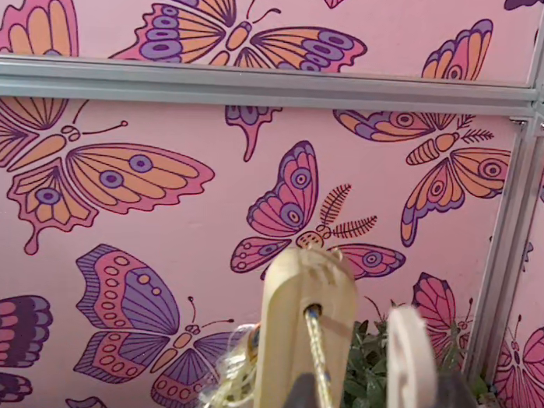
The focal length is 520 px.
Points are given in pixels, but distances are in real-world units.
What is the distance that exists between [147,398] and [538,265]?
50.3 centimetres

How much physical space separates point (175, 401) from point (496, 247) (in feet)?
1.450

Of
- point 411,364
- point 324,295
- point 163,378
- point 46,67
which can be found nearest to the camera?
point 411,364

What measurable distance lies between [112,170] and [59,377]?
0.824 feet

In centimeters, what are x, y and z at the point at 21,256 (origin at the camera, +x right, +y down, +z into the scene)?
(-24.9, 4.3, 62.0)

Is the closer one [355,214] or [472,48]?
[472,48]

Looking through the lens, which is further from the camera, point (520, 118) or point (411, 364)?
point (520, 118)

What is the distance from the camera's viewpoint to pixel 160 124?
1.854 feet

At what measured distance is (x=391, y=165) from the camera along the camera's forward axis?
2.003 ft

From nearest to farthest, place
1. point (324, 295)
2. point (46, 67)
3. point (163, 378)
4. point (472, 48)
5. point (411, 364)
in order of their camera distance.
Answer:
1. point (411, 364)
2. point (324, 295)
3. point (46, 67)
4. point (472, 48)
5. point (163, 378)

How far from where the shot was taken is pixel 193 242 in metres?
0.632

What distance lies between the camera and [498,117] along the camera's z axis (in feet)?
1.939

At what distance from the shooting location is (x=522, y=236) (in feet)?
2.108

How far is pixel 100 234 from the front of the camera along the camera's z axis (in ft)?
2.023

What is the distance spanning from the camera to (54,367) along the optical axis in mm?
691

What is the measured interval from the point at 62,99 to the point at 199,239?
19.7cm

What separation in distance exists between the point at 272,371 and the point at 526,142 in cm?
53.3

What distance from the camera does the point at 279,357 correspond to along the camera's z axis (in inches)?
6.44

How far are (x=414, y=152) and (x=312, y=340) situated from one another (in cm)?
49.0

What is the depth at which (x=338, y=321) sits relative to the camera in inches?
6.40

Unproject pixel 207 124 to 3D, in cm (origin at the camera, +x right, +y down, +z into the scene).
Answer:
(-6.4, -8.0, 56.9)

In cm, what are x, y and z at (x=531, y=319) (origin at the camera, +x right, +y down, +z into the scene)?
(33.0, 13.7, 64.6)

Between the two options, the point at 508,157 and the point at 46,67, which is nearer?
the point at 46,67
